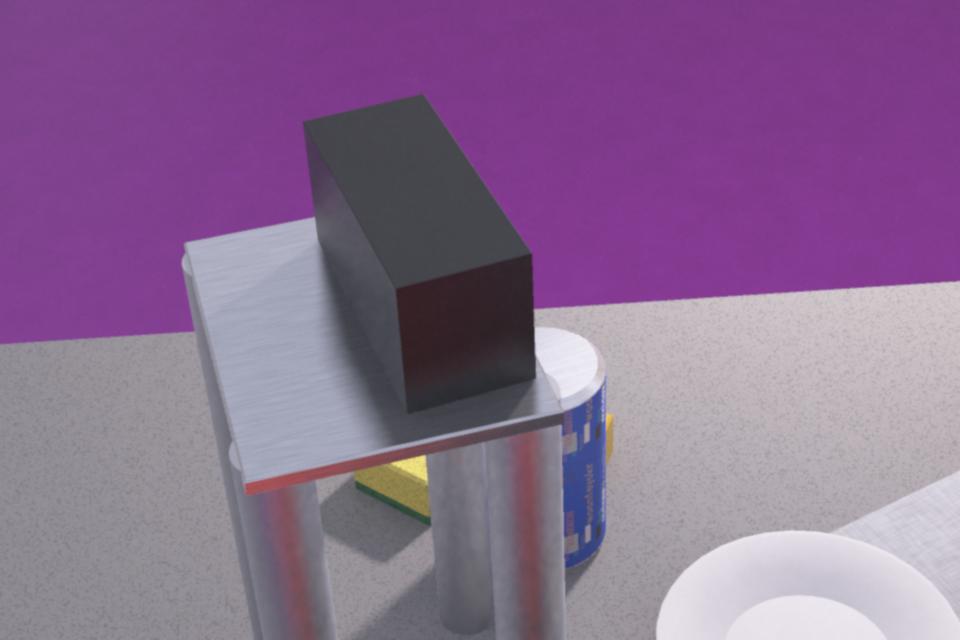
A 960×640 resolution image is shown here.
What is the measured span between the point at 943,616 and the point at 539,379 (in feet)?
1.061

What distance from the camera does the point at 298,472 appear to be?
62.2 centimetres

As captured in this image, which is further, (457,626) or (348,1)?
(348,1)

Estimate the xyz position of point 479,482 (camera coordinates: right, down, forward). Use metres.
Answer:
(0.000, 0.078, 0.829)

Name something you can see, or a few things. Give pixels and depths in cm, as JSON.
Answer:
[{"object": "block", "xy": [422, 252], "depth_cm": 62.0}]

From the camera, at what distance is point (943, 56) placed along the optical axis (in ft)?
9.537

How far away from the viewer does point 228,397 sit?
65.4 cm

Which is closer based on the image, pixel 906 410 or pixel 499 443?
pixel 499 443

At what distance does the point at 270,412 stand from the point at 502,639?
0.154m

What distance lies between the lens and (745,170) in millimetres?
2666

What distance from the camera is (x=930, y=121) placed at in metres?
2.751

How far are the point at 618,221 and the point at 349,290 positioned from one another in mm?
1909

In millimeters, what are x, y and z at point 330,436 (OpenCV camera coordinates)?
(-55, 43, 634)

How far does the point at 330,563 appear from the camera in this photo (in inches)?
36.82

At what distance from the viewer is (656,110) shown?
2814 mm

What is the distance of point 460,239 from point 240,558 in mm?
271

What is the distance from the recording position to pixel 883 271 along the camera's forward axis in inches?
96.49

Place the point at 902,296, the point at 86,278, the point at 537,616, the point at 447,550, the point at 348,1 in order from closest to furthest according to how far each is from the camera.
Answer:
the point at 537,616, the point at 447,550, the point at 902,296, the point at 86,278, the point at 348,1
